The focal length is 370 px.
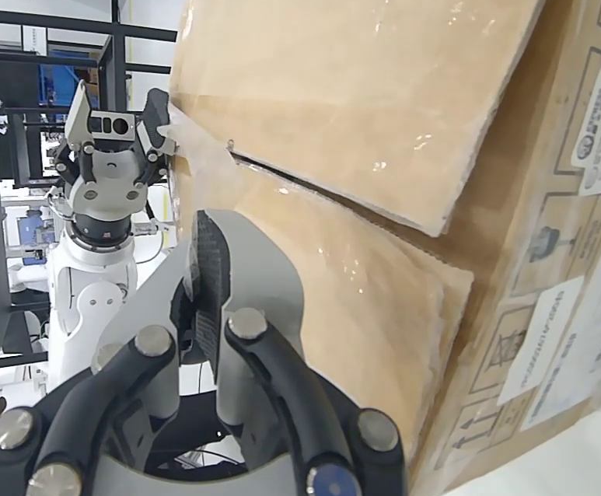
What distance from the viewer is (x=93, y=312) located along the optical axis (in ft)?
1.273

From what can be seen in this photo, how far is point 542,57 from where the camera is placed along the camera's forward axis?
0.112 meters

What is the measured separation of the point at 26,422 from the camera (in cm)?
6.1

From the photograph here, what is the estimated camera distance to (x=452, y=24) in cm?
12.3

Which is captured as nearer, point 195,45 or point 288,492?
point 288,492

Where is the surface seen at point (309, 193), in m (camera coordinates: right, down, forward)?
(0.004, -0.026, 0.196)

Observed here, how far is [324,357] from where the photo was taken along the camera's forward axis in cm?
19.9

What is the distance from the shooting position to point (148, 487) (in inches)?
2.37

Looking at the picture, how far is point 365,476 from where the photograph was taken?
7.0 centimetres

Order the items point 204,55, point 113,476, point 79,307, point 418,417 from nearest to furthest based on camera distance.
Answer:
point 113,476 < point 418,417 < point 204,55 < point 79,307

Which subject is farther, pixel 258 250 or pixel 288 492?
pixel 258 250

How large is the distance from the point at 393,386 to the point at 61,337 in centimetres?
39.7

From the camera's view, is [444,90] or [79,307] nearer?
[444,90]

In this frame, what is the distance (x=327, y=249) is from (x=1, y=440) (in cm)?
15.0

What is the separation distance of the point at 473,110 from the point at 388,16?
0.176 ft

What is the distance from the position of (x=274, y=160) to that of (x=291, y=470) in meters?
0.160

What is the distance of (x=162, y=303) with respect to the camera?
92mm

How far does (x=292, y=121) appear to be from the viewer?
0.189 m

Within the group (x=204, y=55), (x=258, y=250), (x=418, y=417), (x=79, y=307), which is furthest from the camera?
(x=79, y=307)

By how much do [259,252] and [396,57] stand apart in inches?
3.64

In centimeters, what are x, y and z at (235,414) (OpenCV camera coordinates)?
(-1.6, 3.9, 9.0)

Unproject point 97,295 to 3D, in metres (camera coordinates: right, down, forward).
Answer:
(-0.222, 0.057, 0.384)
